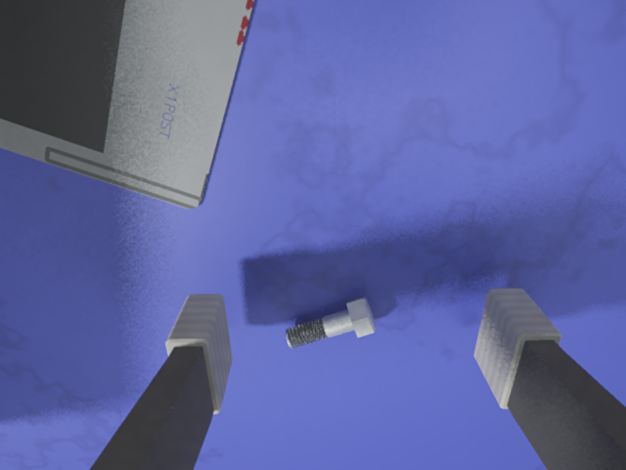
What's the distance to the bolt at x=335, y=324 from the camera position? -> 108mm.
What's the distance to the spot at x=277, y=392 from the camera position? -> 128mm.
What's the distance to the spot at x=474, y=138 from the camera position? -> 93mm.
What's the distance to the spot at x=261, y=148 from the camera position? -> 94mm.
